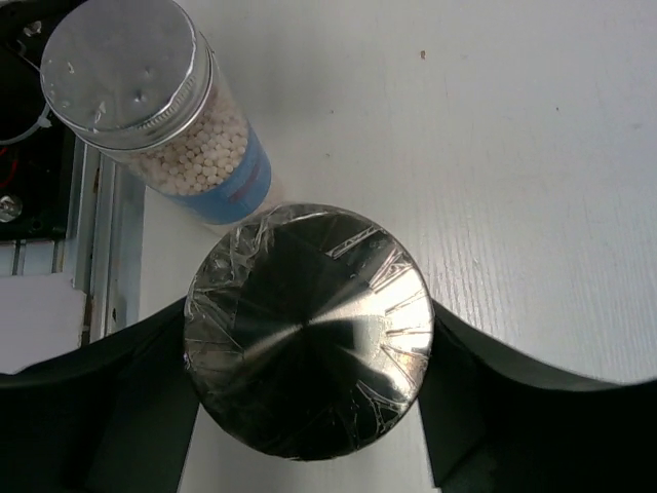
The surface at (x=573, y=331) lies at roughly twenty-four centimetres from the camera.
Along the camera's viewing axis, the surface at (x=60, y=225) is twenty-eight centimetres out.
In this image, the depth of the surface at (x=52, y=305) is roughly twenty-seven centimetres.
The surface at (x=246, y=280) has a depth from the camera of ten centimetres.
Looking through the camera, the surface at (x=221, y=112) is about sixteen centimetres away.
